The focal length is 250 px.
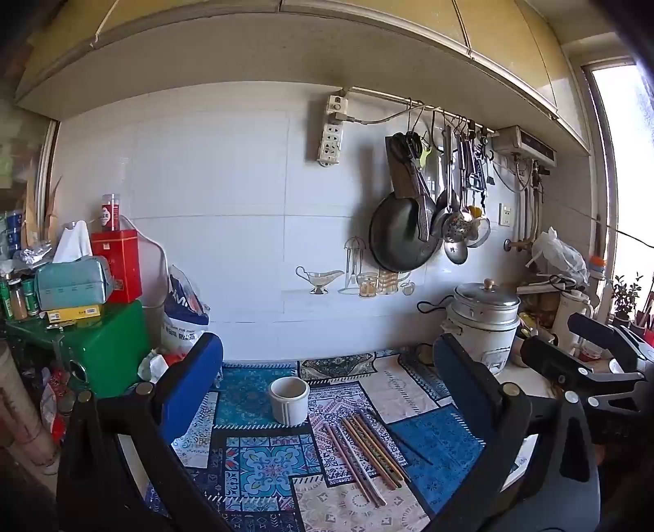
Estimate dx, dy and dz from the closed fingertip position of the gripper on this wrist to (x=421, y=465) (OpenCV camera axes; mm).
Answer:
(194, 382, 236)

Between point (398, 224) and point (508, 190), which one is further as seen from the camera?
point (508, 190)

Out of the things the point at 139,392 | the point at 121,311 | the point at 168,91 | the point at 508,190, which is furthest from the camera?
the point at 508,190

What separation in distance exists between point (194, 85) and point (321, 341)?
2.806 feet

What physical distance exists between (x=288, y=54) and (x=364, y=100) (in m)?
0.276

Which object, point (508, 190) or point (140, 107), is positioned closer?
point (140, 107)

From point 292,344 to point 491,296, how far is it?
615mm

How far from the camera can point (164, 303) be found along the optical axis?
0.554 meters

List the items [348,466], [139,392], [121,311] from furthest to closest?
1. [121,311]
2. [348,466]
3. [139,392]

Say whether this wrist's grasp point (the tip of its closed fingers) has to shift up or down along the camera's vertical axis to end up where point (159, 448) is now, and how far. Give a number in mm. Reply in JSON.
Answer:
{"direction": "down", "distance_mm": 18}

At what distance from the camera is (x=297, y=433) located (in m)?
0.472

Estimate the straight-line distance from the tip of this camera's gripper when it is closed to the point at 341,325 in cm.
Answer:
62.8

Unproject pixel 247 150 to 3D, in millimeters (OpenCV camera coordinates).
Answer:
(-211, -296, 589)

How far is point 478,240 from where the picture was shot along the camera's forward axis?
710 millimetres

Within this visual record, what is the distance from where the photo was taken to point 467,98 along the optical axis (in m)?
0.524

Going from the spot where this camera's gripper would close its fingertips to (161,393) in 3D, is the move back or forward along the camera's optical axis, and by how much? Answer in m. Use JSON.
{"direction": "back", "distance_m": 0.064}

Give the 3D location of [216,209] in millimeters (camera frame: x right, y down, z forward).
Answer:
(-290, -141, 602)

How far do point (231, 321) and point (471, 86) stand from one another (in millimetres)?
924

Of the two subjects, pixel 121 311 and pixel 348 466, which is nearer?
pixel 348 466

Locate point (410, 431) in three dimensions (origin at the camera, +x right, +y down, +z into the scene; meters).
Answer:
(0.198, 0.398, 0.475)

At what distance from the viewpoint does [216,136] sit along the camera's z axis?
0.562 m

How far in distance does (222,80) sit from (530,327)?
126.2 cm

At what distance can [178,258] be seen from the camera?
600 millimetres

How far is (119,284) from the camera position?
1.596 ft

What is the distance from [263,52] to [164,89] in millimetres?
339

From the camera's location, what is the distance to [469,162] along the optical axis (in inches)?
24.63

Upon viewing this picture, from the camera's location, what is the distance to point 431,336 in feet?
2.710
